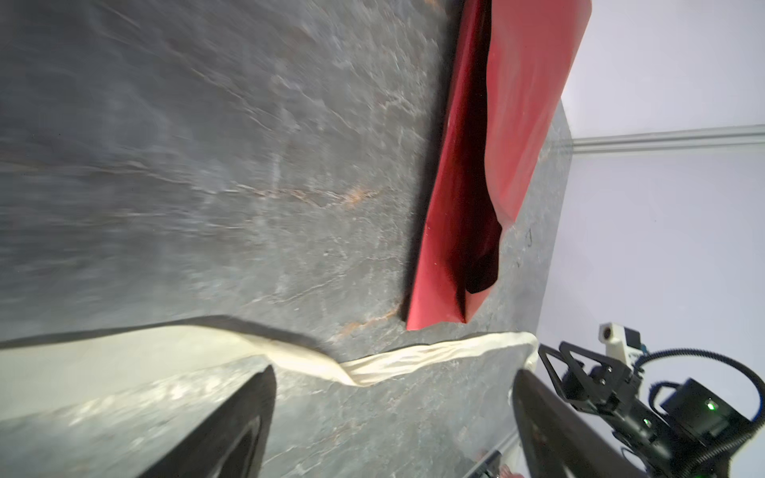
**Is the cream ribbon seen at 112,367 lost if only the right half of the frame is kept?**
Yes

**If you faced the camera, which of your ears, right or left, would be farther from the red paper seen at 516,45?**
Right

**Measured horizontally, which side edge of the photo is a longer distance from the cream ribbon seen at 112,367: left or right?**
Right

